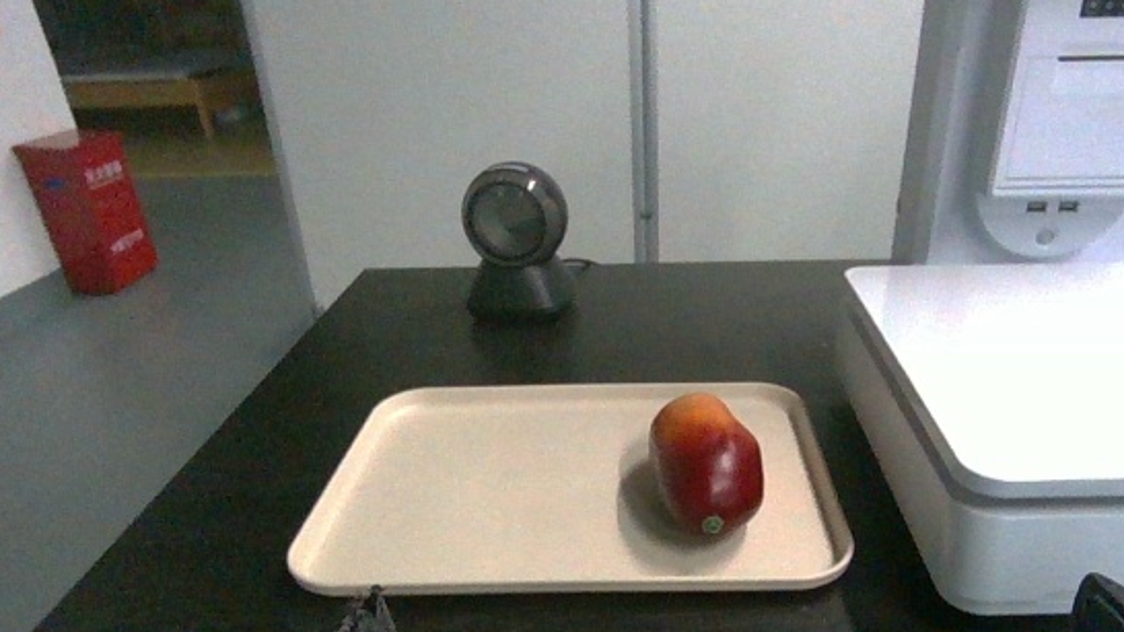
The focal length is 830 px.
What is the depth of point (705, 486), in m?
0.431
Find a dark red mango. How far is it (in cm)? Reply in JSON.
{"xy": [705, 466], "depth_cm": 43.6}
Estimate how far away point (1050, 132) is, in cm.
58.1
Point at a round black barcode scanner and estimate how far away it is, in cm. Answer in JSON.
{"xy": [517, 239], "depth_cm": 72.7}
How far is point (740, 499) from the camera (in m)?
0.433
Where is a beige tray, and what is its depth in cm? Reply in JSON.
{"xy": [490, 497], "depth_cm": 50.2}
